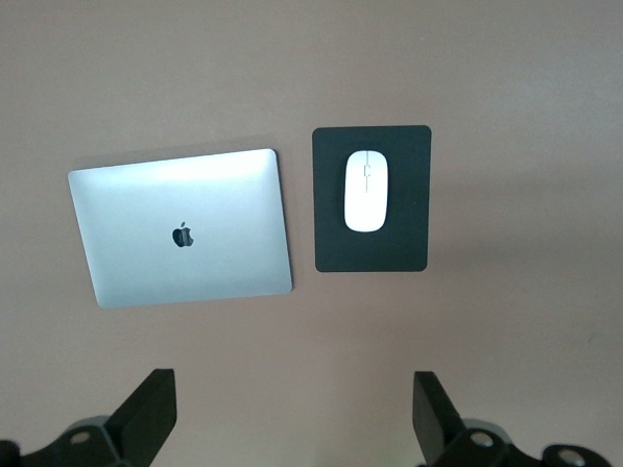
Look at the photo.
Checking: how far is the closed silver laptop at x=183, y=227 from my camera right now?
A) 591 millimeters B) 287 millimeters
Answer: A)
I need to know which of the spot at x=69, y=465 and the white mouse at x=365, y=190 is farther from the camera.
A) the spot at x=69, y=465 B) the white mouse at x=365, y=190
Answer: B)
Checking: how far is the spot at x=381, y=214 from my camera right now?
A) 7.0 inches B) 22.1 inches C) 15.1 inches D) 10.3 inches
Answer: B)
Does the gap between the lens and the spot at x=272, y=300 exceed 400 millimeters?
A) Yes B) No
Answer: A)
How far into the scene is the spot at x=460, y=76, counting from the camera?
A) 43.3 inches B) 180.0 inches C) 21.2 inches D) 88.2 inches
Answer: C)
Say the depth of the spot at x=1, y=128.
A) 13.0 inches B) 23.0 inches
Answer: B)
